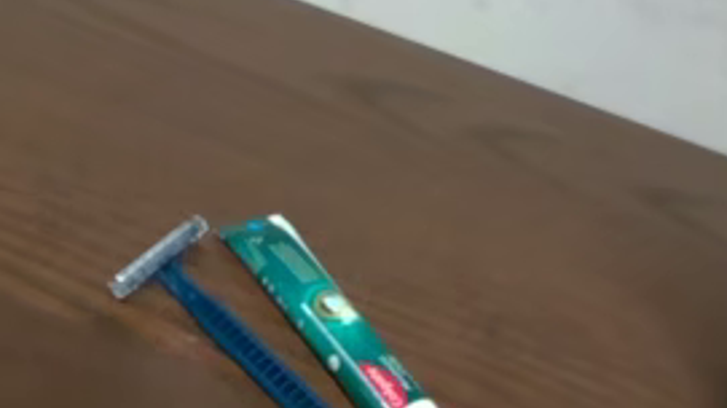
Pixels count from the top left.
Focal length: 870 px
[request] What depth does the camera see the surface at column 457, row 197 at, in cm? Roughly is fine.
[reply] 47
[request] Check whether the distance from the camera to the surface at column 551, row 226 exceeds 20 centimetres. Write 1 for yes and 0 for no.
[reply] 1
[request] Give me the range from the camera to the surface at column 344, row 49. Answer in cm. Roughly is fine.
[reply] 57
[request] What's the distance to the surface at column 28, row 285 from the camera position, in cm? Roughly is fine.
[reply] 33
